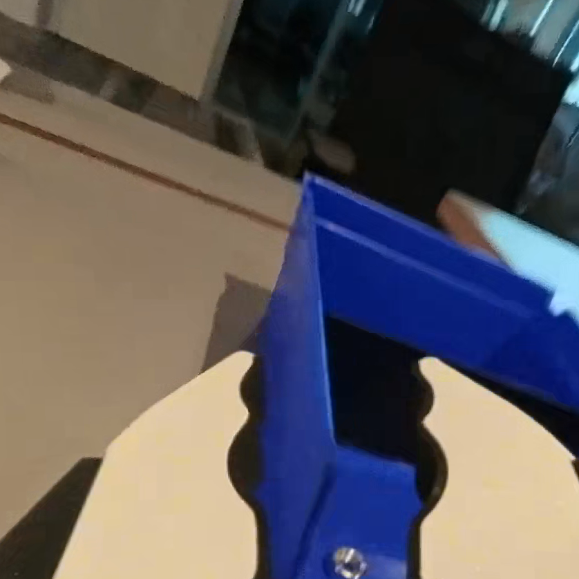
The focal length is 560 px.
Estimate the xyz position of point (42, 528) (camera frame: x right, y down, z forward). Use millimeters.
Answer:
(-35, 35, 77)

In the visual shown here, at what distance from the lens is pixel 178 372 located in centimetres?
32.4

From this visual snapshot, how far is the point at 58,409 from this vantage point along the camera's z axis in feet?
0.868

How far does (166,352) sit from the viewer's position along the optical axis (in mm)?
335

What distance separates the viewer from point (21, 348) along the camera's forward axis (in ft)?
0.957

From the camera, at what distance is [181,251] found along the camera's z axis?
457 millimetres

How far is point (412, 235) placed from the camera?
0.405m

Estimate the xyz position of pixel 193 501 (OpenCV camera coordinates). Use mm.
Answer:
(-14, 32, 81)

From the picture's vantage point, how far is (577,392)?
13.46 inches

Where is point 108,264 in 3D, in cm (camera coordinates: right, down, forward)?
(-11.8, -1.0, 39.5)

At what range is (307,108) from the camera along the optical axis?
4058 mm

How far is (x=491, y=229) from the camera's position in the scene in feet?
2.279
